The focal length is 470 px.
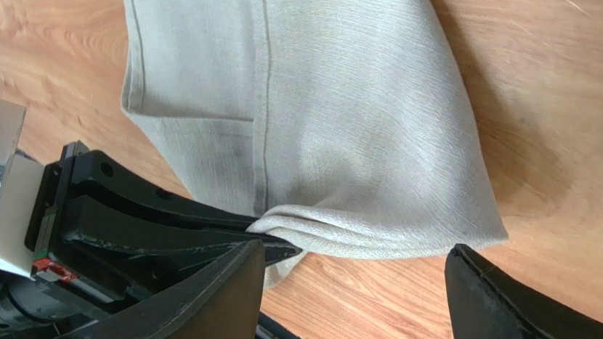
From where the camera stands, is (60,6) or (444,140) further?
(60,6)

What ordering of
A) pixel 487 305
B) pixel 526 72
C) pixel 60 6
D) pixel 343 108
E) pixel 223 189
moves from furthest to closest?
pixel 60 6, pixel 223 189, pixel 343 108, pixel 526 72, pixel 487 305

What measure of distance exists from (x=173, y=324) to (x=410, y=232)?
135mm

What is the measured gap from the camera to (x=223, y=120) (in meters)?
0.311

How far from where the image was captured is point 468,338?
0.362ft

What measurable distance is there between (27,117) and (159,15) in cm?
34.0

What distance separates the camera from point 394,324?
0.884 ft

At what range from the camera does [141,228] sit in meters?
0.240

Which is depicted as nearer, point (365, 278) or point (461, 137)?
point (461, 137)

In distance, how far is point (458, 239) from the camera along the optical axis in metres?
0.189

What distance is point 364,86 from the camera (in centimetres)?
22.9

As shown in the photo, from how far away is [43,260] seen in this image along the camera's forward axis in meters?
0.210

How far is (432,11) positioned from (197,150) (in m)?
0.191

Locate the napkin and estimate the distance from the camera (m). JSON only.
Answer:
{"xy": [332, 101], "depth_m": 0.246}

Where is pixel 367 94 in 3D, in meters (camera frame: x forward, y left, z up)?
(0.228, -0.033, 0.036)

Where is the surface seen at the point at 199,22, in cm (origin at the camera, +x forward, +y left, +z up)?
(30.4, 6.2, 9.1)

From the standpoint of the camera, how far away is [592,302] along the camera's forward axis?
7.20 inches

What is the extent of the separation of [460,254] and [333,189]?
133 mm
